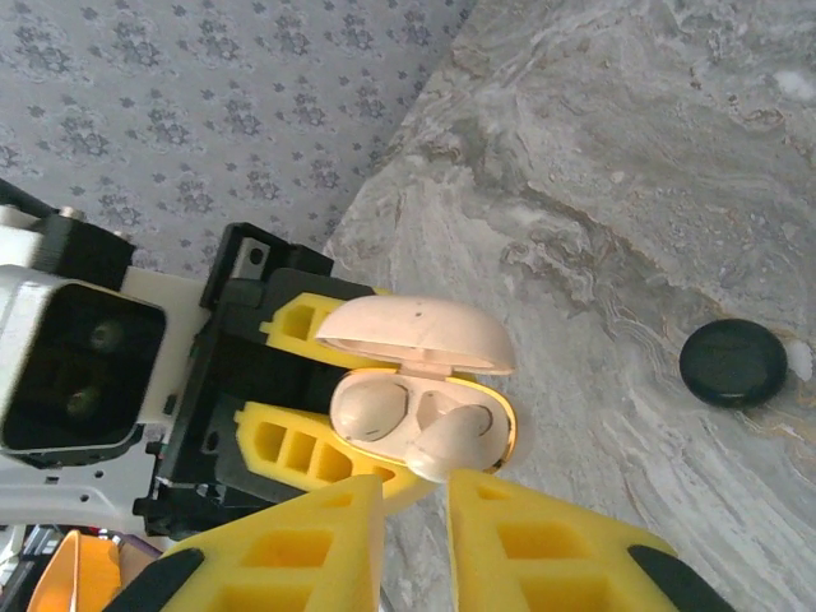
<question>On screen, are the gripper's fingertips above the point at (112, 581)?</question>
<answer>yes</answer>
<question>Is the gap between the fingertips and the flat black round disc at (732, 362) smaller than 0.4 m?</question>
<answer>yes</answer>
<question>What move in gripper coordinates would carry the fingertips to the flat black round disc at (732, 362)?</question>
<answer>0.166 m right, 0.066 m down and 0.149 m forward</answer>
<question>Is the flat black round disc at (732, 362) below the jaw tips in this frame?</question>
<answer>no</answer>
